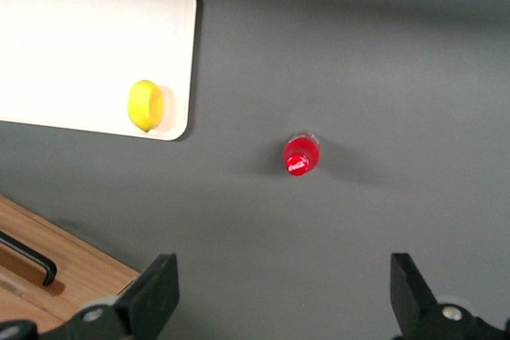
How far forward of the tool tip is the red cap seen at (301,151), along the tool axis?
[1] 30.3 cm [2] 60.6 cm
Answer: 1
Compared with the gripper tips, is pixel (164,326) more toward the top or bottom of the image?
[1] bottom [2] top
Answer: 1
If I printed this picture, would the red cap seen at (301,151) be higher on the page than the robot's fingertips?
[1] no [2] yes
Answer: 2
